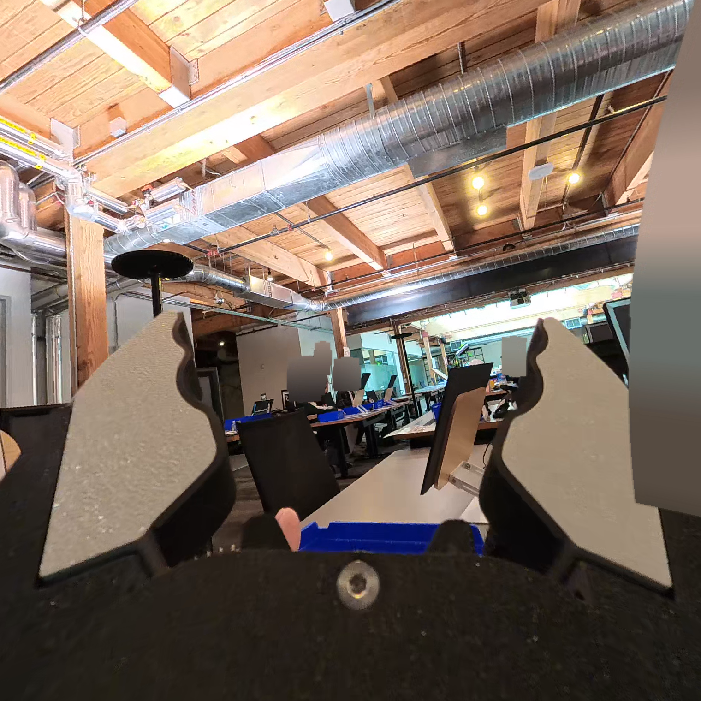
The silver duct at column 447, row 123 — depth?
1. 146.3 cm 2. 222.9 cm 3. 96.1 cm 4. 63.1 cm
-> 2
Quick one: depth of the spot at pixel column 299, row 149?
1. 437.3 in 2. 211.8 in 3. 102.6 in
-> 3
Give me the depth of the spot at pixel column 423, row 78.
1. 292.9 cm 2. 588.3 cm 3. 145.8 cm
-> 1
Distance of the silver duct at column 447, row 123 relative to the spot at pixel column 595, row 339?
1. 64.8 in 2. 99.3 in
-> 1
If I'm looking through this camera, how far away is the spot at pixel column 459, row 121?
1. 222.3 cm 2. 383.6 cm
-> 1
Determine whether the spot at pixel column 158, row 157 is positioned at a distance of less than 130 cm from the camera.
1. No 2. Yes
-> 1
